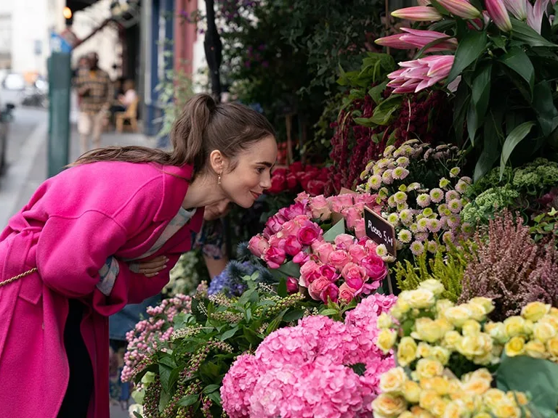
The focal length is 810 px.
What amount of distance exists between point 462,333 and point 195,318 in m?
1.17

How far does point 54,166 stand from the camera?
27.3 ft

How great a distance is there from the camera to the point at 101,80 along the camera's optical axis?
521 inches

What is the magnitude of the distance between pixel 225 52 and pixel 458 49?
3.15 metres

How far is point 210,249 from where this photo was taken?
12.8ft

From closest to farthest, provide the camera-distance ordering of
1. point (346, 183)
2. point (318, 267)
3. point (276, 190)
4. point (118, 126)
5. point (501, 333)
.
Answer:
point (501, 333) → point (318, 267) → point (346, 183) → point (276, 190) → point (118, 126)

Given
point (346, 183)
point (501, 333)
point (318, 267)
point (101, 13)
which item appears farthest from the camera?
point (101, 13)

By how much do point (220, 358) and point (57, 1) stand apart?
6909 centimetres

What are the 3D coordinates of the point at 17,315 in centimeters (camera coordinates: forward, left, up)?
(235, 77, -31)

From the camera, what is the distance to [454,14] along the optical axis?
6.52ft

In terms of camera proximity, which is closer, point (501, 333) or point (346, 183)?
point (501, 333)

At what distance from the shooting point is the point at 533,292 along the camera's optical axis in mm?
1741

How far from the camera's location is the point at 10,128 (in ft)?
70.6

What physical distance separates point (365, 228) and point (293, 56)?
232cm

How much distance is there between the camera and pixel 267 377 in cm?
174

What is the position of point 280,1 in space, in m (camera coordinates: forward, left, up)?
(4.24, -0.01, 1.09)

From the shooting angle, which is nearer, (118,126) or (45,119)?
(118,126)

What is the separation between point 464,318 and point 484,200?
0.72 m

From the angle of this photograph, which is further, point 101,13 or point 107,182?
point 101,13

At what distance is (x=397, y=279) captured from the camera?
214 cm

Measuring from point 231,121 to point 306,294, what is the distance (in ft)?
1.86

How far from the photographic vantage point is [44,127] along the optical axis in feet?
74.8

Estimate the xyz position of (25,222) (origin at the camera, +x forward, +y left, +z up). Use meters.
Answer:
(2.38, 0.75, -0.04)
